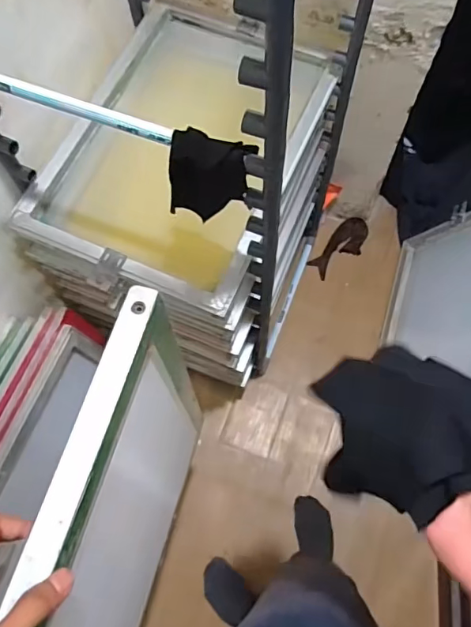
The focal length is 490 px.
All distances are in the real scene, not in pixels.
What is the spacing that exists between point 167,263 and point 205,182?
0.385 meters

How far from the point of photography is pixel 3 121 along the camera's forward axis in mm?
879

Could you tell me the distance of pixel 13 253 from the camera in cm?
105.1

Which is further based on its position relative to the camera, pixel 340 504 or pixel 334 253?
pixel 334 253

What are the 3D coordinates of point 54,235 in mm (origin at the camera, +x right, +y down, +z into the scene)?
(-344, -148, 924)

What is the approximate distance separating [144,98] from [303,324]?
851 millimetres

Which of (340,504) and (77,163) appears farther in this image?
(340,504)

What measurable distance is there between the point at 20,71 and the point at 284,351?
3.451ft

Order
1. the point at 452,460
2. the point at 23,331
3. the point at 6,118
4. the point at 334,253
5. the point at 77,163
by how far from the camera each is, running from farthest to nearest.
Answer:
the point at 334,253
the point at 23,331
the point at 77,163
the point at 6,118
the point at 452,460

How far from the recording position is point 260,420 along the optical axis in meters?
1.482

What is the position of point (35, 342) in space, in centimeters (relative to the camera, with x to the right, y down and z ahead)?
(-45.9, 6.6, 111.7)

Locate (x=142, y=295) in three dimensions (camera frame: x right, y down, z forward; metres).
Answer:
(-0.079, -0.015, 0.414)

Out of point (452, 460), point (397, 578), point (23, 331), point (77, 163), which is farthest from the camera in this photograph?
point (397, 578)

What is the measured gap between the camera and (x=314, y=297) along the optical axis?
1636mm

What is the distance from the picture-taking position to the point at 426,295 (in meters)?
1.428

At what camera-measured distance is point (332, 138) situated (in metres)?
1.215

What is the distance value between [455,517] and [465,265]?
1107 mm

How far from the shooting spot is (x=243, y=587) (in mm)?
1310

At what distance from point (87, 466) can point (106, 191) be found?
80.4cm

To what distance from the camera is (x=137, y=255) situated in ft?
3.472

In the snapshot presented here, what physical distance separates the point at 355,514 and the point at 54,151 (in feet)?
3.951

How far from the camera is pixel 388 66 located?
1141mm

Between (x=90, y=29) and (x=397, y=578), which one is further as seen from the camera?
(x=397, y=578)
